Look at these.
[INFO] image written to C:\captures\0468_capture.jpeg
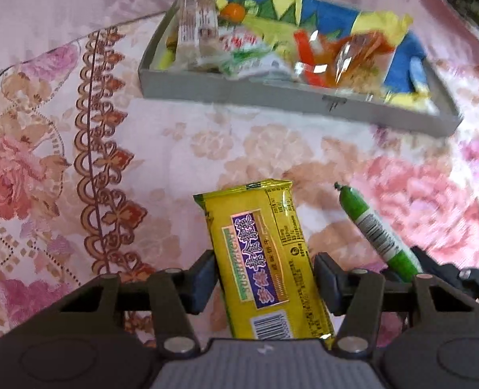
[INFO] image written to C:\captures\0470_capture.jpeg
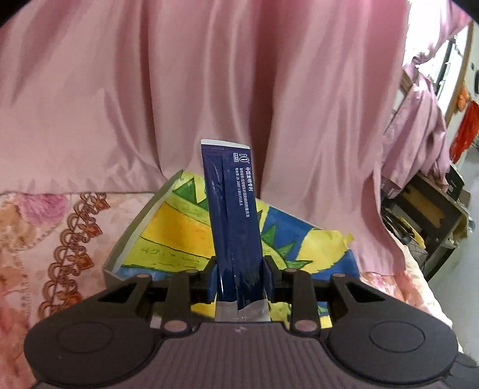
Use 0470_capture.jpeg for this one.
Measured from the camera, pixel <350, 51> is 35 centimetres away.
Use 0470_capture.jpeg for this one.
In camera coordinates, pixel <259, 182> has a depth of 47 centimetres.
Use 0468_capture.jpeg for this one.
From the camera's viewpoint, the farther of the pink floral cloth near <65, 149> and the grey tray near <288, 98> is the grey tray.
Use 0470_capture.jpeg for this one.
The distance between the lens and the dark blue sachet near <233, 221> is 15 centimetres.
